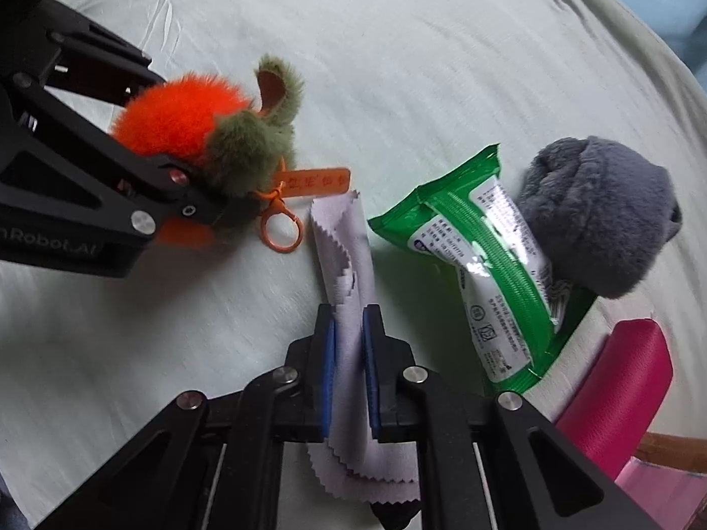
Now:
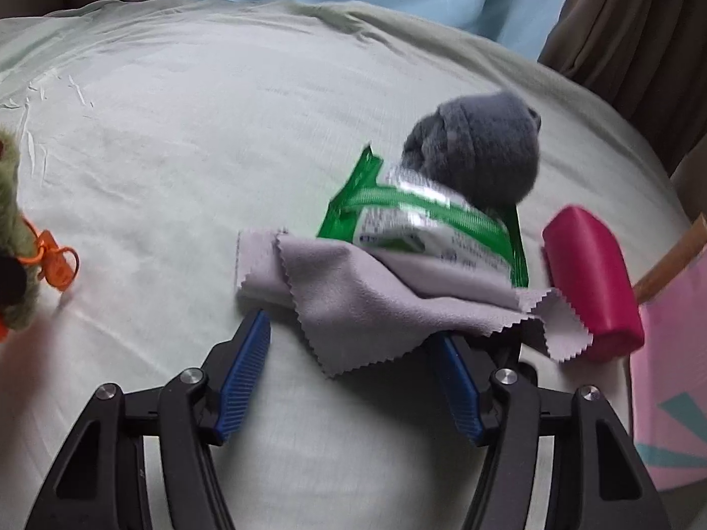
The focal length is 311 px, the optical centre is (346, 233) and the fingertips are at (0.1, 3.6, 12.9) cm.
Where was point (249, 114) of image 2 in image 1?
[395, 48]
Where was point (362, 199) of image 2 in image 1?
[443, 203]
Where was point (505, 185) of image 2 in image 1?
[590, 279]
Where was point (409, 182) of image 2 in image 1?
[500, 213]
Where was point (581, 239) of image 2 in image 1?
[635, 365]
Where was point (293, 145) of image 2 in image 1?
[423, 101]
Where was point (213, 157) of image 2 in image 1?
[337, 85]
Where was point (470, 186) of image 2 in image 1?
[558, 256]
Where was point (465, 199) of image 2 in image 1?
[544, 264]
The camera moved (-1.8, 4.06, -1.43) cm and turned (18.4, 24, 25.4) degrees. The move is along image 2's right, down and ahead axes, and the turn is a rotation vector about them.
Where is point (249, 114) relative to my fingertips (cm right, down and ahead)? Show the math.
In image 1: (395, 48)
Lens distortion: too large to triangulate
Depth by eye: about 21.5 cm
Right of the camera: about -7.3 cm
Down from the camera: about -9.0 cm
Offset = (right, down, depth) - fingertips = (-7.3, -9.0, 21.5) - (0.1, 3.6, 12.9) = (-7.4, -12.6, 8.6) cm
Would the fingertips close on that exact spot? no
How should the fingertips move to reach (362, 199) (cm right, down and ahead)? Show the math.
In image 1: (443, 203)
Lens distortion: small
With the camera's turn undone = (443, 203) rotated by (-18.4, -24, -25.4) degrees = (313, 292)
Parallax in y = 292 - 199 = 93 px
Pixels from centre = 292 - 233 = 59 px
Depth = (focal length * move down - pixels from centre * move ahead) / parallax = (311 * 4.06 - 59 * (-1.43)) / 93 = (1262.66 - (-84.37)) / 93 = 1347.03 / 93 = 14.5 cm
Right of the camera = (x - centre x) * depth / focal length = (362 - 346) * 14.5 / 311 = 0.7 cm
Down from the camera = (y - centre y) * depth / focal length = (199 - 233) * 14.5 / 311 = -1.6 cm
Offset = (right, down, depth) - fingertips = (0.7, -1.6, 14.5) - (0.1, 3.6, 12.9) = (0.6, -5.2, 1.6) cm
Would the fingertips close on that exact spot? no
